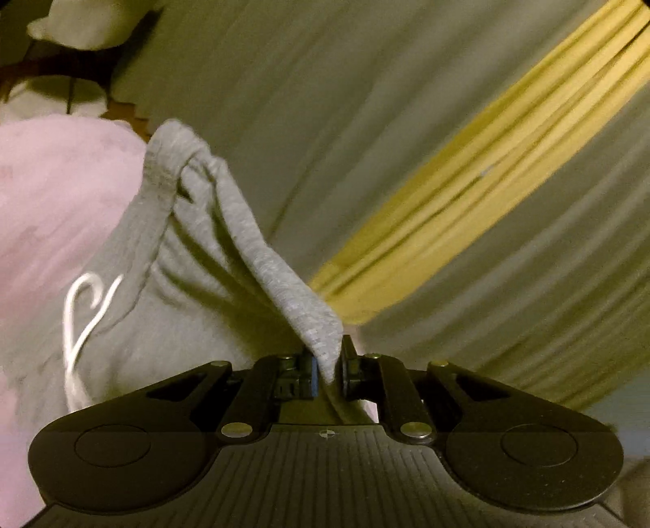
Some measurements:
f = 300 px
Find a yellow curtain. Give the pixel, then the depth in mm. (Use "skip" if it's out of view.)
=> (467, 195), 928 millimeters
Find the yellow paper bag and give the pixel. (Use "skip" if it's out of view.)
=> skip
Who's farther from the camera here, the surface at (218, 86) or the surface at (560, 347)?
=> Out of the surface at (218, 86) and the surface at (560, 347), the one further from the camera is the surface at (560, 347).
